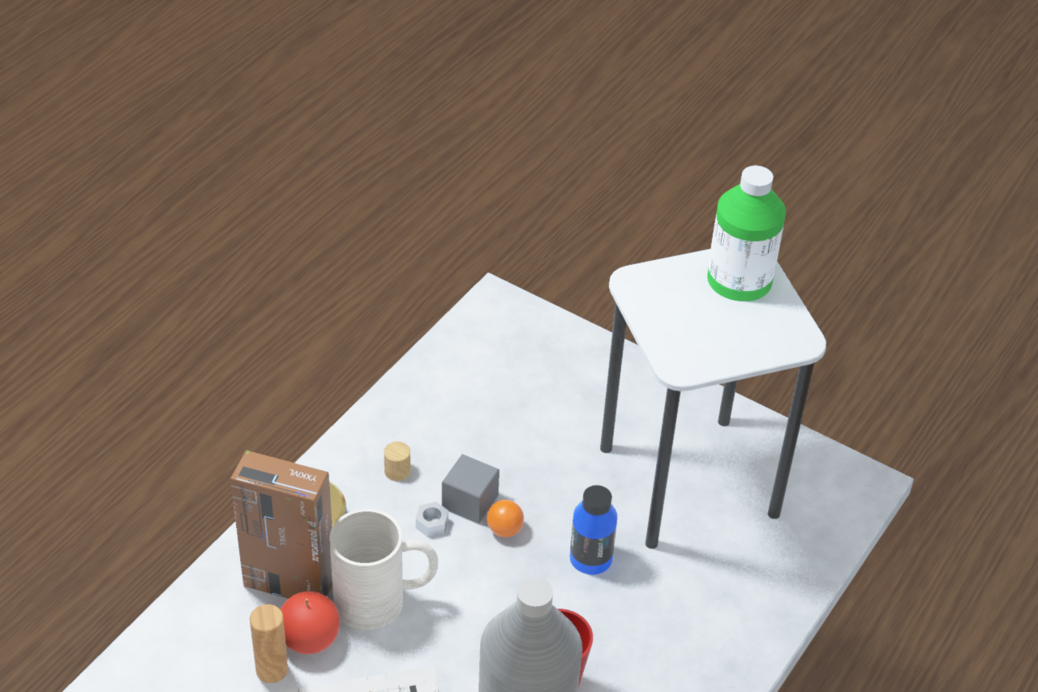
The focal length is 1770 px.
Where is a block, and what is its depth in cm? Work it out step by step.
Pixel: (470, 489)
Opposite edges: (458, 515), (481, 462)
Span in the image = sqrt((481 - 458)^2 + (515 - 462)^2) = 58 px
Actual span ≈ 6.2 cm
Depth = focal length * actual span / span in the image = 1770 * 6.2 / 58 = 189.2 cm
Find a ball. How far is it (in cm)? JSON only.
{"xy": [505, 518], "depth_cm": 187.1}
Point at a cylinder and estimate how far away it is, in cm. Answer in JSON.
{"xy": [396, 461], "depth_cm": 192.3}
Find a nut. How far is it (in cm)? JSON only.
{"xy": [431, 526], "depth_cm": 188.4}
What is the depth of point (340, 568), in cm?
174.8
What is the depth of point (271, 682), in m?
1.757
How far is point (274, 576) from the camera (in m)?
1.810
